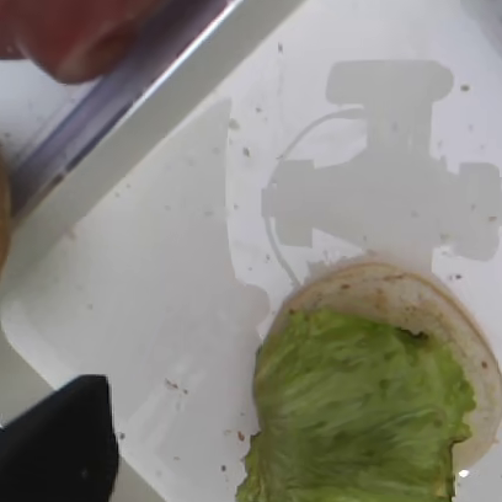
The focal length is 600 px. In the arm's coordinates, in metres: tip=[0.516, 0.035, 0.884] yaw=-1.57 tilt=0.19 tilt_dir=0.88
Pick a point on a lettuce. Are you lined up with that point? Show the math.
Lettuce: at (364, 401)
Spot straight below the gripper: (362, 283)
Error right in the picture ≈ 0.004 m
Error up in the picture ≈ -0.032 m
Picture right, in the arm's axes = (cos(yaw), sin(yaw)) = (cos(-1.57), sin(-1.57)) = (0.001, -1.000)
Picture up, in the arm's axes = (-sin(yaw), cos(yaw)) = (1.000, 0.001)
Move = error right × picture right + error up × picture up = 0.004 × (0.001, -1.000) + (-0.032) × (1.000, 0.001) = (-0.032, -0.004) m
Target = tip + move = (0.516, 0.035) + (-0.032, -0.004) = (0.484, 0.031) m
Length of the move = √((-0.032)² + (-0.004)²) = 0.032 m
Lined up (within 0.02 m)? 0.032 ≥ 0.02, so no
